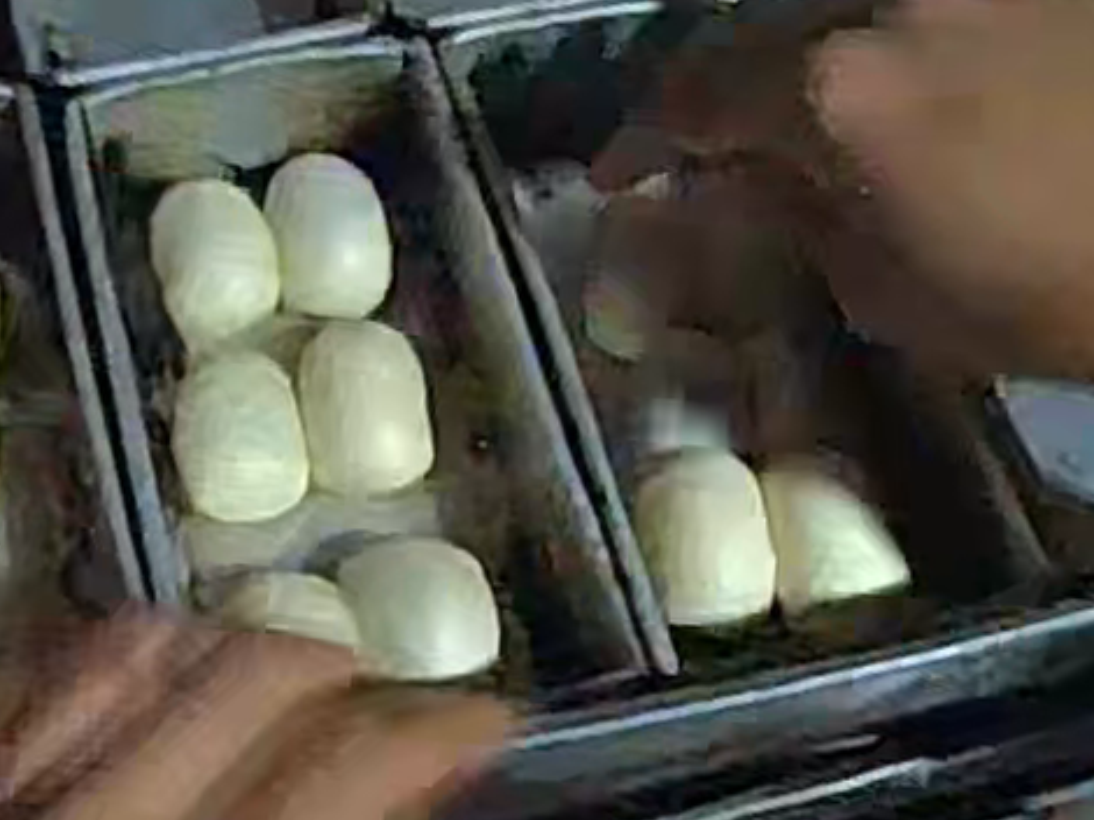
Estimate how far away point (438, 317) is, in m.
0.409
